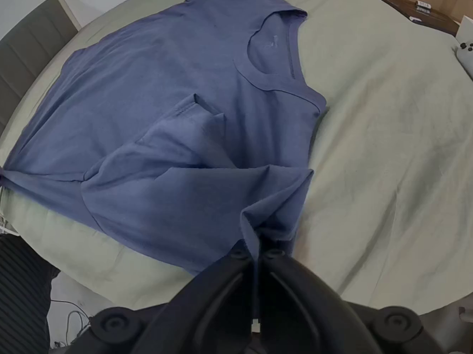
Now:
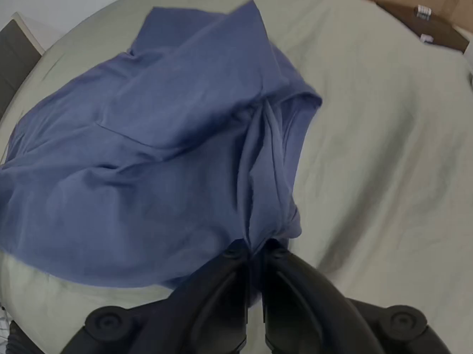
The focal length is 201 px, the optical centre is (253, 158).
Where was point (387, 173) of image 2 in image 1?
[355, 82]
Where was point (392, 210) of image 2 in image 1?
[359, 103]
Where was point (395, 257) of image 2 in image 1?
[363, 133]
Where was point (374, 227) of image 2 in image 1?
[342, 109]
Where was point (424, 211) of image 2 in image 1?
[390, 111]
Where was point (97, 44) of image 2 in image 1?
[139, 15]
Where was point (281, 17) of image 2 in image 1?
out of view
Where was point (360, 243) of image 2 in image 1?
[330, 117]
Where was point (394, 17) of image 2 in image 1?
[390, 5]
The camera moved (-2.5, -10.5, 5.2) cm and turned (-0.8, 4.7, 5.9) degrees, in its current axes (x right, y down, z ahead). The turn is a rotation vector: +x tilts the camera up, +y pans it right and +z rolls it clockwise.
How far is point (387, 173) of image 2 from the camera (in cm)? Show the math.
Same point in image 1: (355, 82)
Lens distortion: too large to triangulate
Depth ≈ 14.0 cm
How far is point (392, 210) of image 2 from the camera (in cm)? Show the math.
Same point in image 1: (359, 103)
Lens distortion: too large to triangulate
Depth ≈ 12.7 cm
